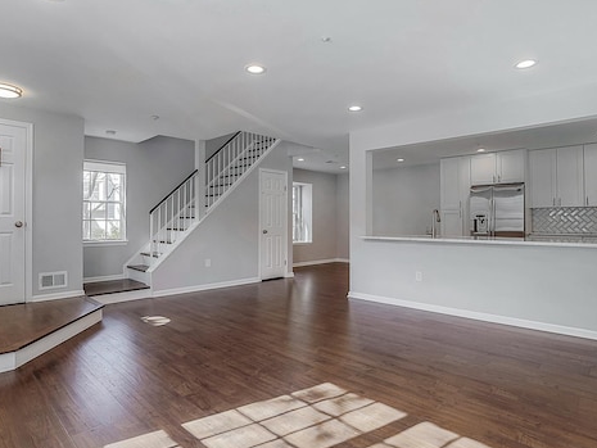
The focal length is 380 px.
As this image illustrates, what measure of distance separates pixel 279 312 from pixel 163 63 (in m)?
3.21

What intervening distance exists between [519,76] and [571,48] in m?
0.58

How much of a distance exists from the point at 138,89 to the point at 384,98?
269 cm

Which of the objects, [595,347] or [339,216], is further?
[339,216]

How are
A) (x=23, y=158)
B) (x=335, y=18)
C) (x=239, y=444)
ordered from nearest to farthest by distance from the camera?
1. (x=239, y=444)
2. (x=335, y=18)
3. (x=23, y=158)

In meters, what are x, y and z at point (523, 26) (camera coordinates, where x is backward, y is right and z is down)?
(-2.67, 1.59, -1.40)

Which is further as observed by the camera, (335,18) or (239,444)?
(335,18)

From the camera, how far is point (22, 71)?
3511 mm

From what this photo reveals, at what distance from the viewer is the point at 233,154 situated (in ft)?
25.3

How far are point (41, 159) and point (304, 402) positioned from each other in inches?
181

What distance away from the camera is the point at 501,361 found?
3.26 m

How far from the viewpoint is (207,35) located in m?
2.79

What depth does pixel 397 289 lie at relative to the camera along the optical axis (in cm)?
534

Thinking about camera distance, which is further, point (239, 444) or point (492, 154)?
point (492, 154)

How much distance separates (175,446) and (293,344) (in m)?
1.76

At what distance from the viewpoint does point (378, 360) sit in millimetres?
3273

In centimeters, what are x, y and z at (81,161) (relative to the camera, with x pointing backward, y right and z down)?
(-519, -303, -88)

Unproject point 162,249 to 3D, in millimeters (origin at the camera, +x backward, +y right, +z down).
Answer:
(-6507, -2364, 442)

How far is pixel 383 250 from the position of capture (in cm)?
548

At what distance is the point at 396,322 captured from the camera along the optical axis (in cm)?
443

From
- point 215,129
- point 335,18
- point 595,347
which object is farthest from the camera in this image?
point 215,129

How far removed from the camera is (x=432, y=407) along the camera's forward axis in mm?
2451

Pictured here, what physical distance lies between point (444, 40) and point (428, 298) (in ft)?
10.8
